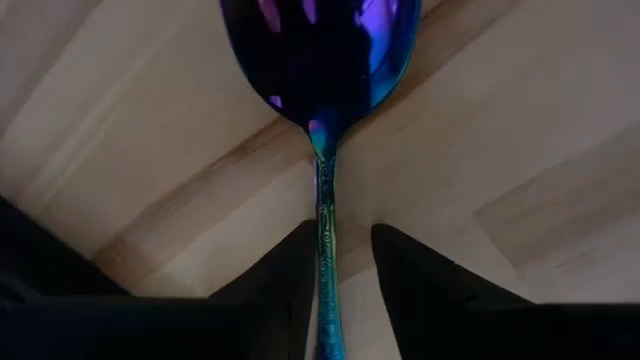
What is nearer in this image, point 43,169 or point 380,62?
point 380,62

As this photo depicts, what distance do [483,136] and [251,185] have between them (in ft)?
0.227

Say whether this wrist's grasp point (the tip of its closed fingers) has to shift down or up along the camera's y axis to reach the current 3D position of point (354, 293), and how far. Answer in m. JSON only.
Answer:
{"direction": "down", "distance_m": 0.021}

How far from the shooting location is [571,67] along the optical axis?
0.079 metres

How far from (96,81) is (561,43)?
0.122m

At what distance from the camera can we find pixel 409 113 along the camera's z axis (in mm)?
88

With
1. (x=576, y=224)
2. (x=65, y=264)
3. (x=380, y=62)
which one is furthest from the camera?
(x=65, y=264)

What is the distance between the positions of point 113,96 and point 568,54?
12.1 cm

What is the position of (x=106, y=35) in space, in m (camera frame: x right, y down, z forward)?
(-0.057, -0.039, 0.085)

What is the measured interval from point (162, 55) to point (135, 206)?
5.2 centimetres

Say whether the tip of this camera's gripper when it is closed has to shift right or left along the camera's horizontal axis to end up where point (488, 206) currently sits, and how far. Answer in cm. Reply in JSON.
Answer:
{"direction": "right", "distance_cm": 4.0}

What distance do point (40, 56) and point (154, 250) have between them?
6.8 cm

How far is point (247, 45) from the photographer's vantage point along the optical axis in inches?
2.93

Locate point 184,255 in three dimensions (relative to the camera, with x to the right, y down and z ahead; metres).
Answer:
(-0.050, 0.026, 0.117)

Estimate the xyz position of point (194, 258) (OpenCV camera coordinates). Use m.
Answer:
(-0.046, 0.028, 0.118)

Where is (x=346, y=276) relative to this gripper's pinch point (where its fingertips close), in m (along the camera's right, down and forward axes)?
(-0.001, 0.014, 0.005)

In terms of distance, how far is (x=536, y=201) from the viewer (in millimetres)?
96

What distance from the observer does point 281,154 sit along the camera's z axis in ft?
0.315

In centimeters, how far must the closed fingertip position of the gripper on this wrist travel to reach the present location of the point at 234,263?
4.4

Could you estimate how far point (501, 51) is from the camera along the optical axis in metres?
0.079

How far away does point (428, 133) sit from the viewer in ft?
0.293

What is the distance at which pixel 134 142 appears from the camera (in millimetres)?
99

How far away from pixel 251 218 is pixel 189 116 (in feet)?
0.122

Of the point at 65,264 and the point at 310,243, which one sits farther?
the point at 65,264

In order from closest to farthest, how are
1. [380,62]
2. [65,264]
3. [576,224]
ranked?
[380,62] < [576,224] < [65,264]

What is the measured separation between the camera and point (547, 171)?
0.299ft
